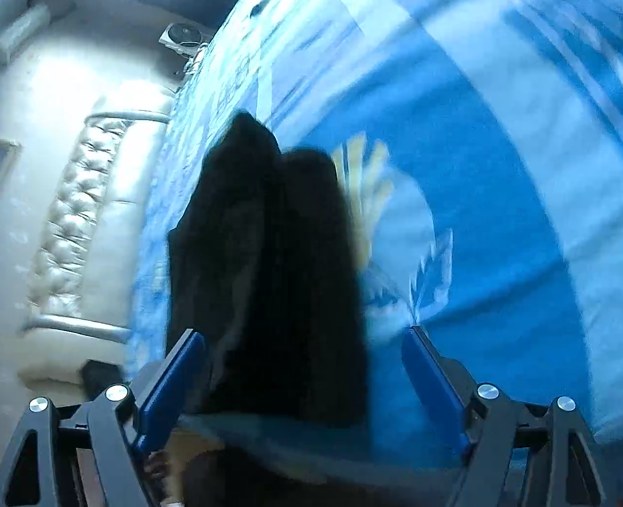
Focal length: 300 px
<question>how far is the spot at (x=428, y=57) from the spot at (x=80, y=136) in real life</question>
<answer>1992 millimetres</answer>
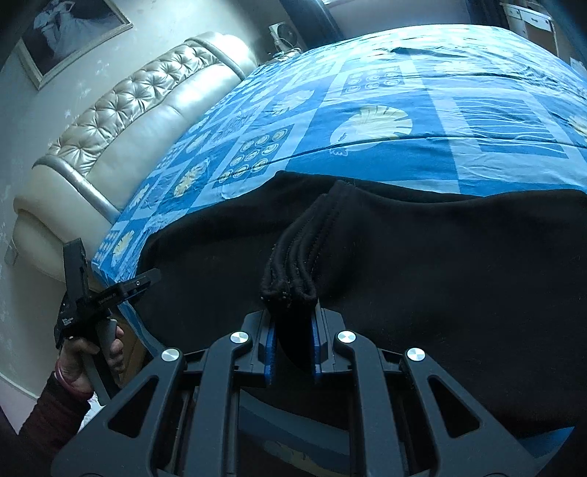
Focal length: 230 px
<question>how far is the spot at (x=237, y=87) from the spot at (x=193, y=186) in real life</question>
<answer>1105 millimetres</answer>
